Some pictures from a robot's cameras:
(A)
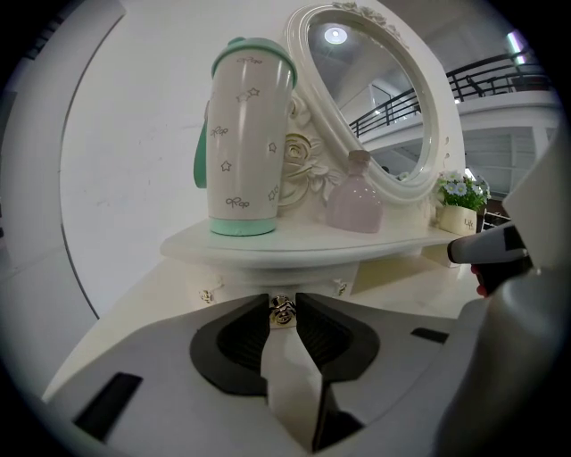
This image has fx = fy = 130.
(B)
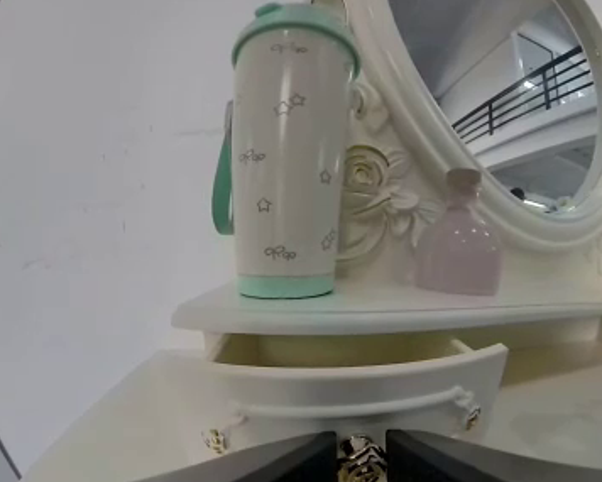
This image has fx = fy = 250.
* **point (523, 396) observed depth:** 14.2 cm
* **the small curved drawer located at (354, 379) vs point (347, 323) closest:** the small curved drawer located at (354, 379)
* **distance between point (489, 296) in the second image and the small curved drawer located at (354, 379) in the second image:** 14.5 cm
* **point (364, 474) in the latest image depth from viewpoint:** 7.5 cm
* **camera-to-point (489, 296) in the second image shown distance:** 15.9 cm
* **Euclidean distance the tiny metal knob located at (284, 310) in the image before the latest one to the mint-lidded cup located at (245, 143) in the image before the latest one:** 13.0 cm
